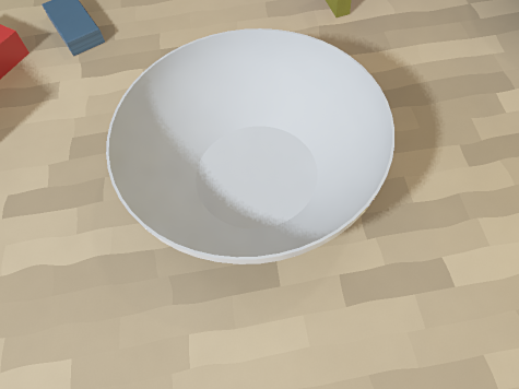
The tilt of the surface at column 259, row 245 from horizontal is 40 degrees.
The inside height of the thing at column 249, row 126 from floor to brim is 5.6 centimeters.
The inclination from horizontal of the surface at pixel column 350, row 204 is 49 degrees.
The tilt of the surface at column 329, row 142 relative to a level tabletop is 38 degrees.
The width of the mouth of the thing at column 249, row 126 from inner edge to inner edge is 17.8 centimeters.
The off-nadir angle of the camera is 31 degrees.
